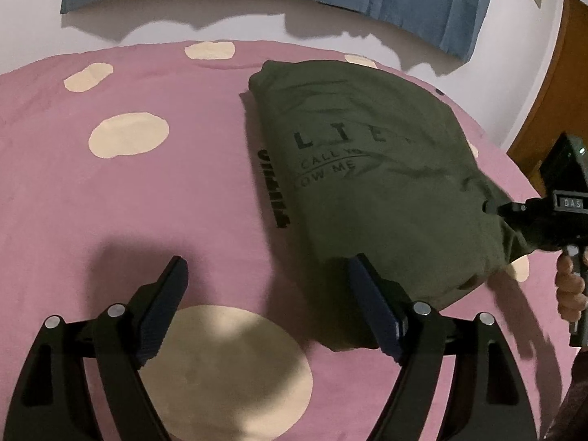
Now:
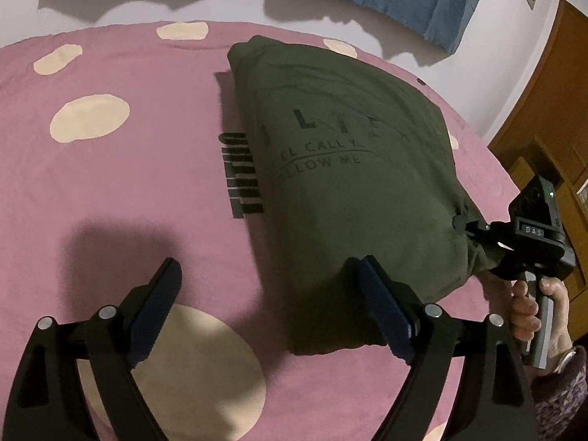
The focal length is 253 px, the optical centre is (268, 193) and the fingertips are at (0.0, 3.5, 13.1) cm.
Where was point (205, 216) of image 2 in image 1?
[244, 224]
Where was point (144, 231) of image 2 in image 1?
[186, 237]
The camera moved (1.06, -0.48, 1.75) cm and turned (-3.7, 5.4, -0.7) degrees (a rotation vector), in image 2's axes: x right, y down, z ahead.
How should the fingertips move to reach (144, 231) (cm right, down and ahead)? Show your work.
In image 1: (186, 237)
Lens distortion: too large to triangulate
Depth ≈ 16.0 cm
Right of the camera ≈ -8.6 cm
Down from the camera ≈ 2.6 cm
From the fingertips = (right, down, depth) - fingertips = (-8.6, 2.6, 16.0) - (0.0, 3.5, 13.1) = (-8.6, -0.9, 2.9) cm
If I closed now, would that point be between the fingertips? no
